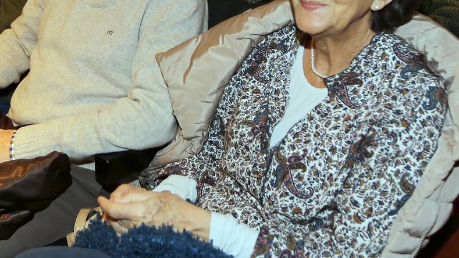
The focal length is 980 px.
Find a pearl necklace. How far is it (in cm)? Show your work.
Pixel: (312, 61)
Edge pixels: (310, 41), (322, 79)
Apparent size = √((322 − 310)² + (79 − 41)²) = 40 px
Real size ≈ 6.7 cm
Depth = focal length × real size ÷ apparent size = 980 × 6.7 ÷ 40 = 164.2 cm
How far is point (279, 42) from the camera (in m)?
1.70
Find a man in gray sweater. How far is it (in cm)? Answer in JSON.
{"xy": [82, 56], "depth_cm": 184.9}
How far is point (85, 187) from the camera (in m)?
1.83
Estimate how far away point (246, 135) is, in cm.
162.1
